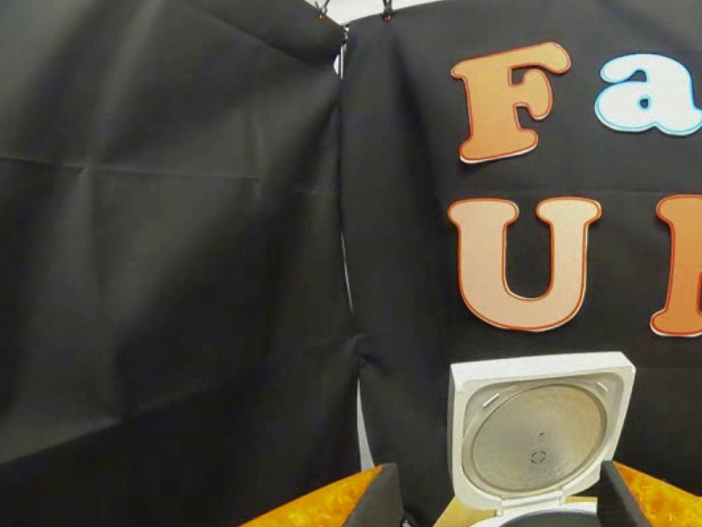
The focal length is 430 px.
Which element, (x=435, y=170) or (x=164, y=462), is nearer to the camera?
(x=164, y=462)

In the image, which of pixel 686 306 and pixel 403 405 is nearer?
pixel 686 306

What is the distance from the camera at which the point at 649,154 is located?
672 mm

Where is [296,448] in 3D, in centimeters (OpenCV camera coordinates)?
(-14.4, 43.7, 83.8)

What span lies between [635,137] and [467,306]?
0.57 m

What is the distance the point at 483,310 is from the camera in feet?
2.91

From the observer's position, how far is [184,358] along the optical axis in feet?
2.19

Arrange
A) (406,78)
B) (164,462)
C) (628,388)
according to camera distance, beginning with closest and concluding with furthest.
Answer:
1. (628,388)
2. (164,462)
3. (406,78)

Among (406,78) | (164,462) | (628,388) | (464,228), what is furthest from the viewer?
(406,78)

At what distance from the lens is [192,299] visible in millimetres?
697

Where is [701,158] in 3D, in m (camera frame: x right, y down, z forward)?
(0.667, -0.268, 0.606)

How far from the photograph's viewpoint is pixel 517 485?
459 mm

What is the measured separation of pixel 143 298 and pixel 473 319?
682 mm

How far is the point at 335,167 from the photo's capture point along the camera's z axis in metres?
1.08

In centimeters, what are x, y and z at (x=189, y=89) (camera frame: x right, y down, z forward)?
(-33.2, -36.2, 70.1)

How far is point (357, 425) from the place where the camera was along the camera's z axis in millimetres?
1049

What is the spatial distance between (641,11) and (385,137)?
740 millimetres

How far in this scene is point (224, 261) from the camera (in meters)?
0.77

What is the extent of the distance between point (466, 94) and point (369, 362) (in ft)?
2.56

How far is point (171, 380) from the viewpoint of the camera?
636 mm

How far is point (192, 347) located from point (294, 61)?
76.2 centimetres

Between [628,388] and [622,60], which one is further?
[622,60]

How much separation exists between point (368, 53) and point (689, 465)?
4.677ft
